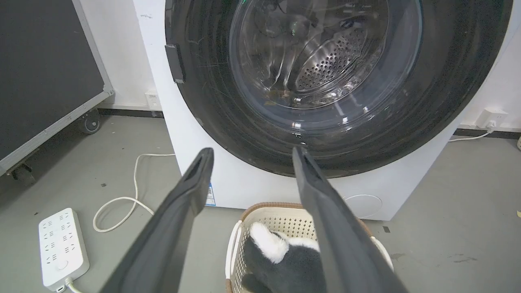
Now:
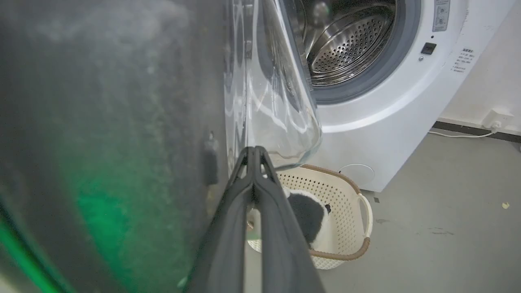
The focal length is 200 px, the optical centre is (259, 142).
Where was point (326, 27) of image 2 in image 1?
[306, 42]
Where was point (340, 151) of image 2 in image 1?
[340, 183]
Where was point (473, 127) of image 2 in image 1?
[467, 128]
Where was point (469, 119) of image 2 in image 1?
[463, 121]
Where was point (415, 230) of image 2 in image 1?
[435, 262]
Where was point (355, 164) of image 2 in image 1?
[360, 195]
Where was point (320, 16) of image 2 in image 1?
[297, 31]
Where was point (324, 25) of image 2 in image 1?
[303, 40]
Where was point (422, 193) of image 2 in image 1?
[433, 213]
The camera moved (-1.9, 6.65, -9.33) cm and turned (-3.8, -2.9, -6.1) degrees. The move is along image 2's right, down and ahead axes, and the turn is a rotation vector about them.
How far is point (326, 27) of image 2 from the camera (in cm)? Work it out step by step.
Same point in image 1: (306, 42)
Lens distortion: small
Without the rotation = (306, 42) rotated by (3.8, 2.9, 6.1) degrees = (330, 30)
Shift in x = 330 - 326 = 4 px, too small to triangulate
Depth by eye ≈ 71.5 cm
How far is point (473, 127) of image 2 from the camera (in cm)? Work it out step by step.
Same point in image 1: (467, 128)
Lens distortion: too large to triangulate
Depth by eye ≈ 97.1 cm
